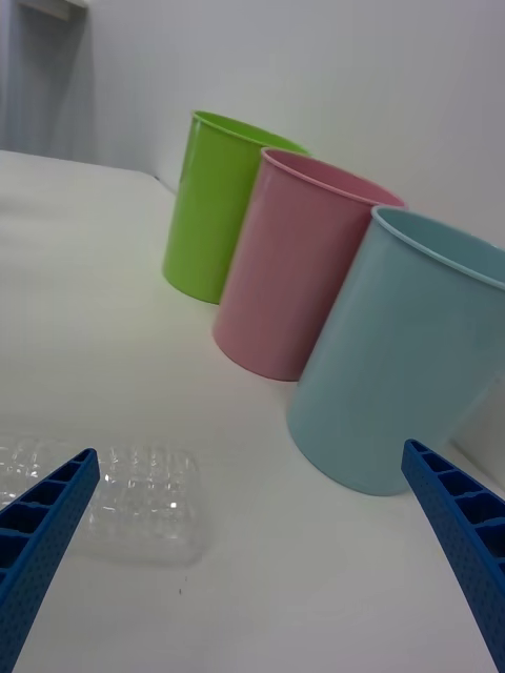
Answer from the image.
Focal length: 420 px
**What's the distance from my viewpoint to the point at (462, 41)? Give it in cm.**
approximately 44.0 centimetres

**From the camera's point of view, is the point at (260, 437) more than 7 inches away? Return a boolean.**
true

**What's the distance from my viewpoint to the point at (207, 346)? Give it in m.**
approximately 0.500 metres

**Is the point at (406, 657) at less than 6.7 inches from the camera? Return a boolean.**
false

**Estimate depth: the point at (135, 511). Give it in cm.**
approximately 29.9 centimetres

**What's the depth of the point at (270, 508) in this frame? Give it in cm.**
approximately 33.8 centimetres

